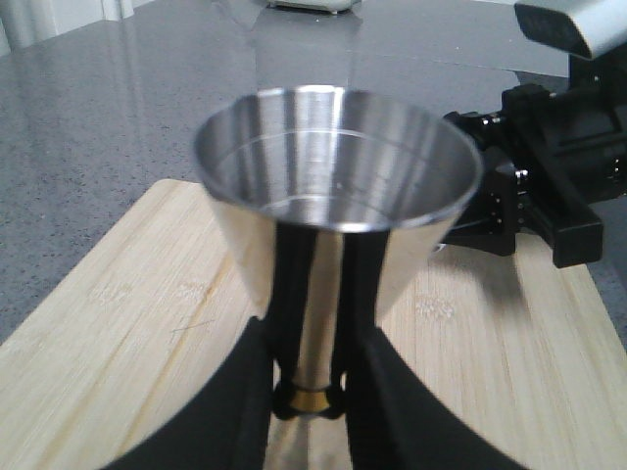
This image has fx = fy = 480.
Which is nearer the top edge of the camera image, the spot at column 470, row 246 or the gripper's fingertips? the spot at column 470, row 246
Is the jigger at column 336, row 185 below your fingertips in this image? no
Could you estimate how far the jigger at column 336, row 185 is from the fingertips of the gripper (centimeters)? ~4.1 cm
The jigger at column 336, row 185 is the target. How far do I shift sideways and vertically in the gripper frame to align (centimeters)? right by 0.6 cm, up by 3.9 cm
